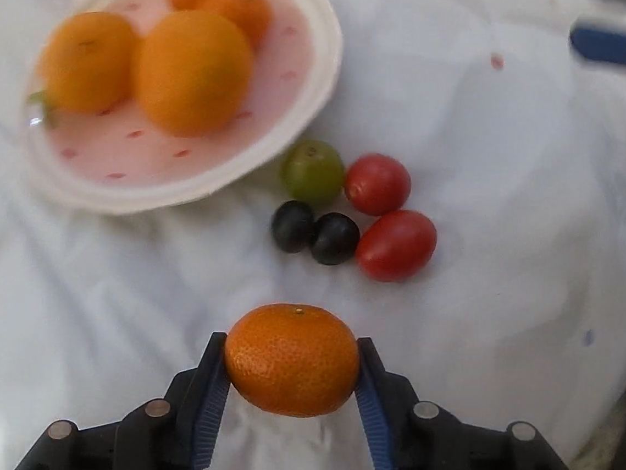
Of the two ends of the x-interval covering the small orange fruit at (289, 357) and the large orange at (195, 61), which, right or left, is set by the small orange fruit at (289, 357)?
(1) left
(2) right
(2)
Working right-to-left across the frame, which of the small orange fruit at (289, 357) and the large orange at (195, 61) gets handled last, the small orange fruit at (289, 357) or the large orange at (195, 61)?
(1) the small orange fruit
(2) the large orange
(2)
In OpenGL-style texture coordinates with v = 0 at the bottom of the image, which has the smaller v, the large orange at (195, 61) or the small orange fruit at (289, 357)?
(1) the small orange fruit
(2) the large orange
(1)
If this photo were flipped horizontally, which side would the plate at (110, 163) be on, right or left?
(1) right
(2) left
(1)
